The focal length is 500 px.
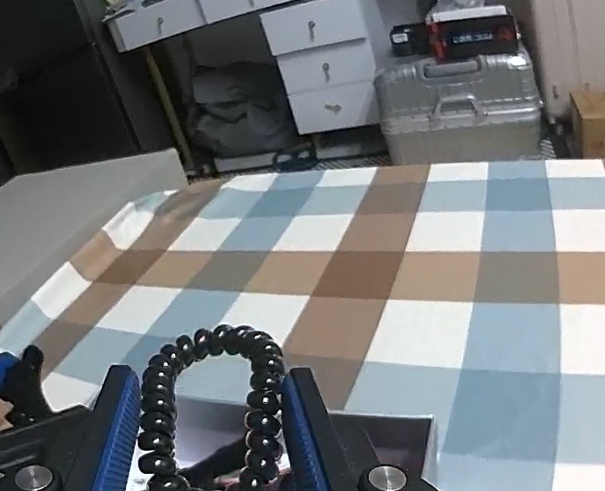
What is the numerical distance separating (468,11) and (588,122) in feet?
1.42

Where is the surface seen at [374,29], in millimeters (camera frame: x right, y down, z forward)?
(275, -749, 1643)

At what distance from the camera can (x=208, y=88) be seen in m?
1.95

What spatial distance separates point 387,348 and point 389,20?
71.13 inches

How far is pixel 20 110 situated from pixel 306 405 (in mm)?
2472

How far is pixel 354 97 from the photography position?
1672mm

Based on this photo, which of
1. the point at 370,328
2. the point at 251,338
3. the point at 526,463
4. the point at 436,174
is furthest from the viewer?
the point at 436,174

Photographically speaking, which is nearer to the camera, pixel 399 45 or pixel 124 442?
pixel 124 442

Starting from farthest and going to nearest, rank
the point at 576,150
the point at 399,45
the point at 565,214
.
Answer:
1. the point at 399,45
2. the point at 576,150
3. the point at 565,214

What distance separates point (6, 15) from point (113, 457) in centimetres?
232.4

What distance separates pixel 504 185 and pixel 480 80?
36.90 inches

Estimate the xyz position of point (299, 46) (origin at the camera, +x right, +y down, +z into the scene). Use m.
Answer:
(0.007, -0.664, 1.606)

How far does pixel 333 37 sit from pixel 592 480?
5.161 feet

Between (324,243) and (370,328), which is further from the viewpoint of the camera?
(324,243)

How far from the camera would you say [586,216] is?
0.39m

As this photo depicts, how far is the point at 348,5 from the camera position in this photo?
1492 mm

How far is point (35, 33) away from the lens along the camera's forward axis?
1.77 metres

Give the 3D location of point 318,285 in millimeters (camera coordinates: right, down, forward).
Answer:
(13, 32, 406)

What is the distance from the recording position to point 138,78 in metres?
1.95

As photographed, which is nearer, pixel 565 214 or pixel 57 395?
pixel 57 395

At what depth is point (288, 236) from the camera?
0.48 metres

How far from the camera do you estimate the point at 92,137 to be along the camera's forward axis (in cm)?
202.3

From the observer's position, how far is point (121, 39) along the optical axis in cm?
178.5
